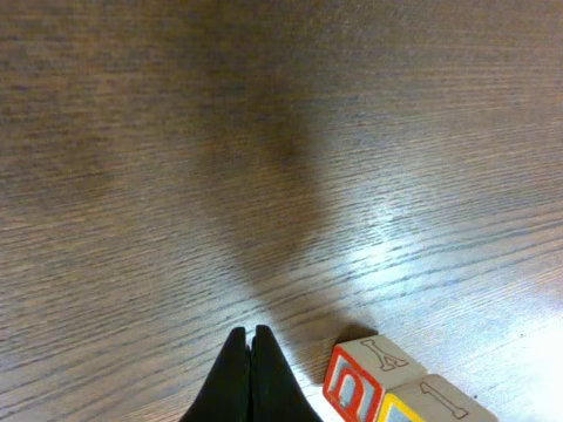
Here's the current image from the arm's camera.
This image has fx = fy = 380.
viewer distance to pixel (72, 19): 90 mm
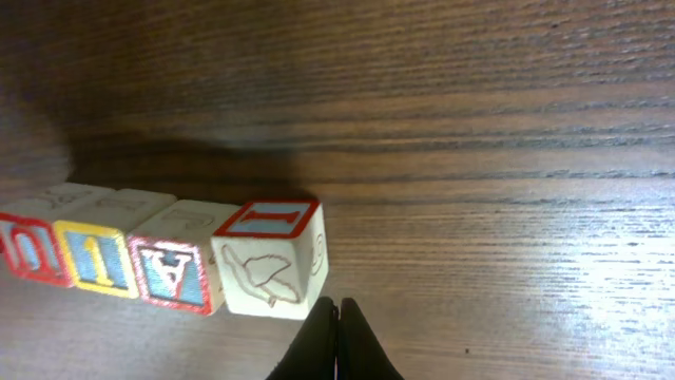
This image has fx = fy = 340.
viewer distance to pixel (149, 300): 125 mm
